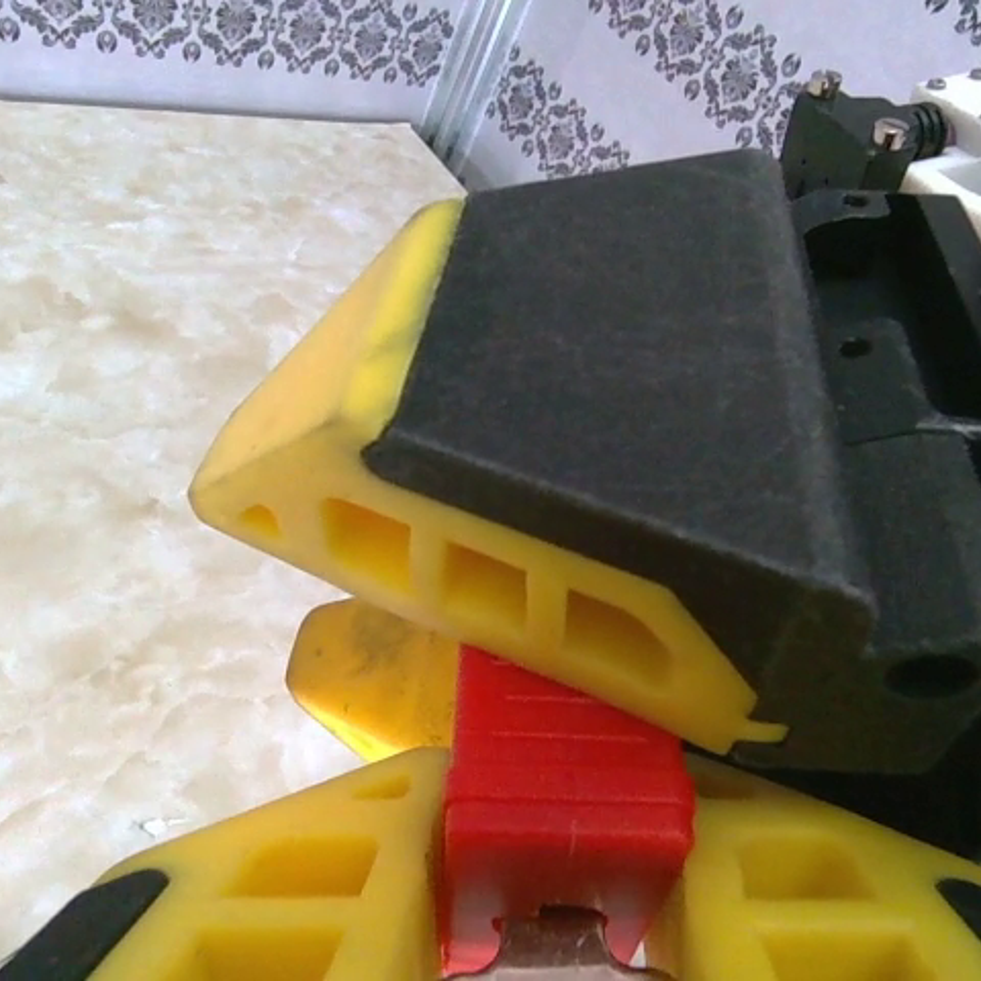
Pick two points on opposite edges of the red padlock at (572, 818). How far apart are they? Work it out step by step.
Real span ≈ 2.0 cm
Opposite edges: (445, 810), (693, 826)
Span in pixels = sqrt((693 - 445)^2 + (826 - 810)^2) = 249 px
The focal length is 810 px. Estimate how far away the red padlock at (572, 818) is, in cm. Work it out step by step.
Depth = focal length * real span / span in pixels = 810 * 2.0 / 249 = 6.5 cm
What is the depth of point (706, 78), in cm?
60.1
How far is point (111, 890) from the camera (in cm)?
6.2
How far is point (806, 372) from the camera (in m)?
0.062
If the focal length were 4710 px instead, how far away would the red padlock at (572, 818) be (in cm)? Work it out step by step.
Depth = focal length * real span / span in pixels = 4710 * 2.0 / 249 = 37.8 cm
